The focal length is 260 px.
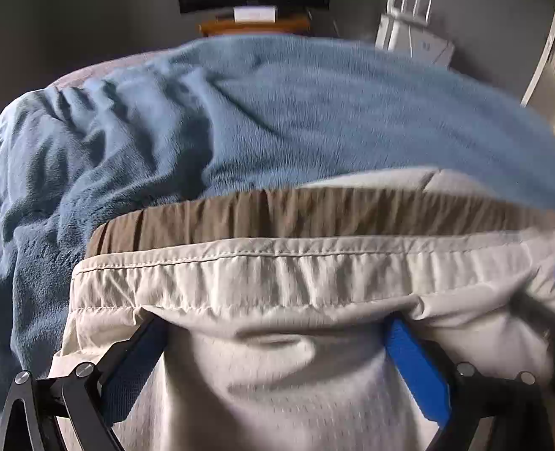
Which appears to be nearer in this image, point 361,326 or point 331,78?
point 361,326

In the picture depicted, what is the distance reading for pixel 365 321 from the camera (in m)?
0.096

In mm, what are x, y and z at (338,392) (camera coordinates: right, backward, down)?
(25, -88, 68)

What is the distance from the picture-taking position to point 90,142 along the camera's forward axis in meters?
0.260

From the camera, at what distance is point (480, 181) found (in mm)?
274

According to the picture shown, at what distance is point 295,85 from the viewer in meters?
0.344

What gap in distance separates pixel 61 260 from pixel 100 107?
26.2cm

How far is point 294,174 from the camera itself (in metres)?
0.254

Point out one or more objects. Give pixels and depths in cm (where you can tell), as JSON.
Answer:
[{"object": "gathered elastic waistband", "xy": [297, 261], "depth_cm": 9.9}, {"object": "large beige garment", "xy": [276, 388], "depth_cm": 9.0}, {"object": "blue blanket", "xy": [276, 105], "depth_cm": 32.0}, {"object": "white router", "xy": [415, 29]}, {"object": "wooden stand", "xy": [255, 24], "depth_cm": 84.6}]

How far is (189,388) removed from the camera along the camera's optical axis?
0.304 feet

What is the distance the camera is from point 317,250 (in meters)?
0.100

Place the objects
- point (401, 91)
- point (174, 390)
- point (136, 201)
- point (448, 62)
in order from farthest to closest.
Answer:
1. point (448, 62)
2. point (401, 91)
3. point (136, 201)
4. point (174, 390)

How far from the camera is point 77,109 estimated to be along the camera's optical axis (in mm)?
309

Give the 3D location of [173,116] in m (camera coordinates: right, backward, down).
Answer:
(-0.129, -0.286, -0.138)

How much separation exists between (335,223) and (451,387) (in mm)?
77

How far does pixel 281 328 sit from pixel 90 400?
73 mm

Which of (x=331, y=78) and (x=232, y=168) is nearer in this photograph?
(x=232, y=168)

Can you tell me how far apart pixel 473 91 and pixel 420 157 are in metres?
0.269
